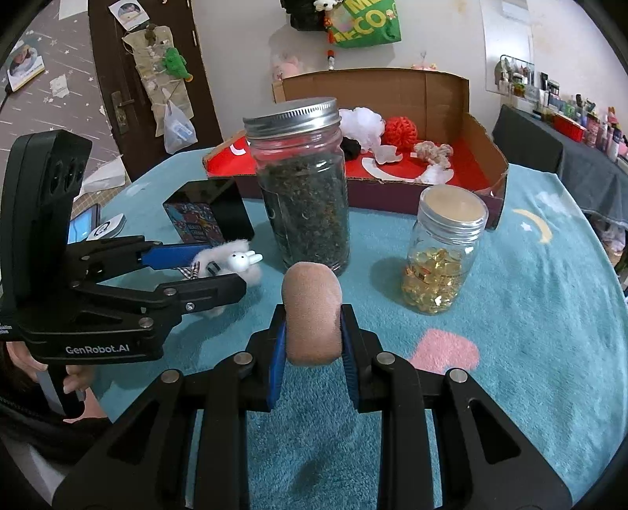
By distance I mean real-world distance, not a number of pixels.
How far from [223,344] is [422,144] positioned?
0.34 metres

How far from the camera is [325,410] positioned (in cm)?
11.5

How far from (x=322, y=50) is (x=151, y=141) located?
3.647ft

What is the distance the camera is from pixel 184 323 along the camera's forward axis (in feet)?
0.57

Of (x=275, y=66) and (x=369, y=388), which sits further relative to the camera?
(x=275, y=66)

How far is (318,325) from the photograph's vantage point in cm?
9.7

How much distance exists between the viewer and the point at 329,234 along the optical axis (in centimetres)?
16.1

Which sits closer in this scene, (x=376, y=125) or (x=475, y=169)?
(x=475, y=169)

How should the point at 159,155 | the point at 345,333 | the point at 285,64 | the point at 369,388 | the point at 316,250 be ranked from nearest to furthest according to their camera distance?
the point at 369,388
the point at 345,333
the point at 316,250
the point at 285,64
the point at 159,155

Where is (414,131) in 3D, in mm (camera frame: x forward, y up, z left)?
(329, 190, -163)

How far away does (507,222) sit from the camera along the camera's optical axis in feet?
0.67

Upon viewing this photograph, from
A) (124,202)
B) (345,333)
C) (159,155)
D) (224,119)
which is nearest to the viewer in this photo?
(345,333)

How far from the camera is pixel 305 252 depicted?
16.8 centimetres

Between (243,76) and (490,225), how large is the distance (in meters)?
1.65

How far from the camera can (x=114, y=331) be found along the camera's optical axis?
6.9cm

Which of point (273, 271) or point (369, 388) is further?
point (273, 271)

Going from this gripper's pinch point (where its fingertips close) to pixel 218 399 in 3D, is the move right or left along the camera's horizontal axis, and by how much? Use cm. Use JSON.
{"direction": "left", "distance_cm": 2.8}

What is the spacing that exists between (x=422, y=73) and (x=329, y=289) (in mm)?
418

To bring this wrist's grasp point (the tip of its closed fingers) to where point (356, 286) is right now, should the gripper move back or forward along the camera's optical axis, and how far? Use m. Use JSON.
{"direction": "forward", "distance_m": 0.051}

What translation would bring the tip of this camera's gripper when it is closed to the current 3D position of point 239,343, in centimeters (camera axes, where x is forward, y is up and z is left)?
(2.7, -2.9, 5.2)

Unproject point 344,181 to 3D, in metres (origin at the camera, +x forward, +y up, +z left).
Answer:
(0.151, 0.045, -0.021)

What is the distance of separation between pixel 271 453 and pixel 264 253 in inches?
6.66

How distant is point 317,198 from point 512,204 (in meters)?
0.27

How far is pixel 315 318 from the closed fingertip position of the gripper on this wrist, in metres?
0.03

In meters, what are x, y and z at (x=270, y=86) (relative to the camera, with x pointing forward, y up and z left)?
(1.250, 1.021, 0.261)

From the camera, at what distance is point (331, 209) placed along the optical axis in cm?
15.1

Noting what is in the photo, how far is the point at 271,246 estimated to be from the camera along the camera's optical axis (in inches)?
9.02
